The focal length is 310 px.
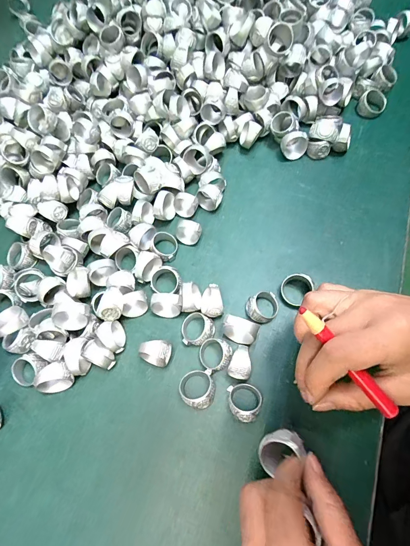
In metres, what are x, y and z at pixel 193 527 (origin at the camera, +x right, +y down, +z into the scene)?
(-0.008, 0.172, 0.210)

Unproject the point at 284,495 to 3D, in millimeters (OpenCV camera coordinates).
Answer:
(39, 109, 152)

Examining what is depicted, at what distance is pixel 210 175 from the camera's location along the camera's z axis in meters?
0.300

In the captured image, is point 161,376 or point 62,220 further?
point 62,220

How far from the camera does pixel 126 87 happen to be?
13.11 inches

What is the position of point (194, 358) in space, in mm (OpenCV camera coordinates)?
(-9, 69, 252)

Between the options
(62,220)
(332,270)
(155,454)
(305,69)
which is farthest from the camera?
(305,69)

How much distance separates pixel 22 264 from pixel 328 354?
0.271 metres

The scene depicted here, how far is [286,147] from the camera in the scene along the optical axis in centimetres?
32.2

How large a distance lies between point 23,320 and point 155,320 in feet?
0.357

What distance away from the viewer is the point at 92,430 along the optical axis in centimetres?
23.8

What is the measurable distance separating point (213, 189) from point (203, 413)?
0.194m

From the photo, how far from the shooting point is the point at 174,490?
0.220 meters

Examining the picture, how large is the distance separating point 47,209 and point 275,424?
0.895ft

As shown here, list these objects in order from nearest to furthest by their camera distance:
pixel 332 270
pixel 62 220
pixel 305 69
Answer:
pixel 332 270 → pixel 62 220 → pixel 305 69

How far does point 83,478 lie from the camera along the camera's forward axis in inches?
8.95

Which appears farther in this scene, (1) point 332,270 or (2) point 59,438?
(1) point 332,270

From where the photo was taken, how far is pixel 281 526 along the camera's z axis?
0.142 meters

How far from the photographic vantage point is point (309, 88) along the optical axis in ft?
1.063

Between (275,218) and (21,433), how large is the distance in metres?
0.282

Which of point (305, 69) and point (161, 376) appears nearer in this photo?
point (161, 376)

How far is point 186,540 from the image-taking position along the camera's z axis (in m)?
0.208

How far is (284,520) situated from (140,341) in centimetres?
16.0
